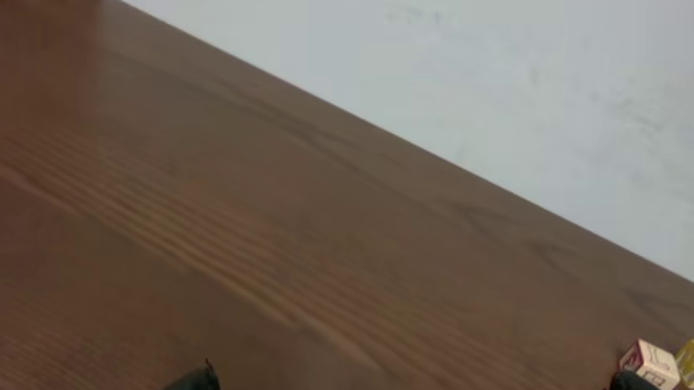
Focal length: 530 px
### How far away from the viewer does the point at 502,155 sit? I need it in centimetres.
around 57.7 centimetres

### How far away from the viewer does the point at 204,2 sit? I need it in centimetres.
around 63.5 centimetres

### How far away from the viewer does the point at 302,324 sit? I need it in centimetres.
around 32.9 centimetres

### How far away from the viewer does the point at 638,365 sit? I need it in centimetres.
around 36.0 centimetres

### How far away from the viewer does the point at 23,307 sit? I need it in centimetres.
around 28.4 centimetres

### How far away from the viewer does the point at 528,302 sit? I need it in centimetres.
around 42.3 centimetres

